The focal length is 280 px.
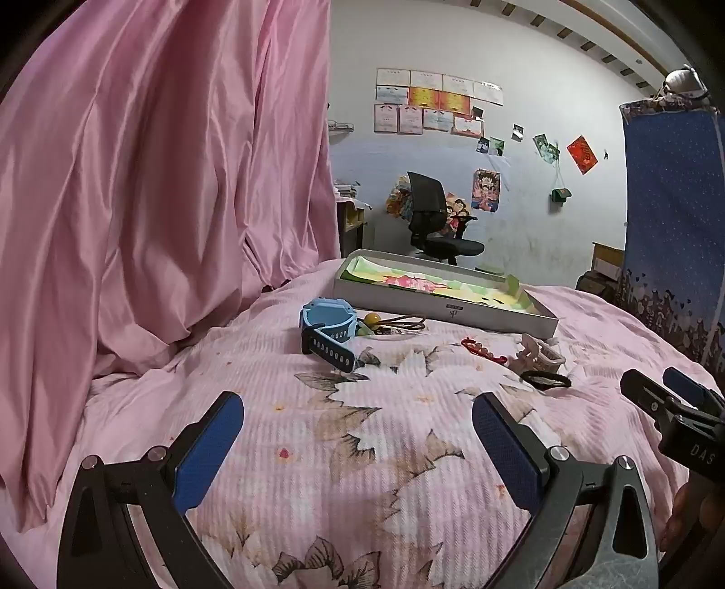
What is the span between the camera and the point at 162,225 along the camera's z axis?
0.398 metres

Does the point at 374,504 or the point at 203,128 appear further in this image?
the point at 203,128

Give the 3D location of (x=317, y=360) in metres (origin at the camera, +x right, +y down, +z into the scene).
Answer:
(-0.032, 0.036, 0.218)

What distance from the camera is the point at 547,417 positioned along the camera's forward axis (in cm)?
15.8

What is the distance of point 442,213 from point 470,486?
199.1 cm

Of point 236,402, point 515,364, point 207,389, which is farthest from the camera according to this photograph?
point 515,364

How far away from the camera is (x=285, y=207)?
1038mm

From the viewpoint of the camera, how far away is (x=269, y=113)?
0.838 meters

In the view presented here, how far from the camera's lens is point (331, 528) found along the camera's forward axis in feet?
0.368

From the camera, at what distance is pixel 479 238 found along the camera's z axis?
2198mm

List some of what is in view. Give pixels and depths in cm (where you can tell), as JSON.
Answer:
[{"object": "yellow bead", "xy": [373, 320], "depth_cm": 28.8}, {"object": "black hair tie", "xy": [546, 379]}, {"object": "red bead bracelet", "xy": [483, 350]}, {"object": "pink floral bedspread", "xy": [363, 453], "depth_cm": 14.5}, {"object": "shallow grey box", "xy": [447, 311], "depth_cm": 36.1}, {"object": "light blue watch", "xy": [327, 331]}]

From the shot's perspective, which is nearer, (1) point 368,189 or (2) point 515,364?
(2) point 515,364

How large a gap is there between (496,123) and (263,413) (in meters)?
2.714

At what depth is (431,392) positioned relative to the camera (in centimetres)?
18.8

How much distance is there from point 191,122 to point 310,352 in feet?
1.490

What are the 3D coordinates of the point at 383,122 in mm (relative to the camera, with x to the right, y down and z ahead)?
(211, -1628, 1935)

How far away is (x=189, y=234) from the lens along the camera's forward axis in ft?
1.327

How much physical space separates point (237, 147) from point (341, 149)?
179.0 centimetres
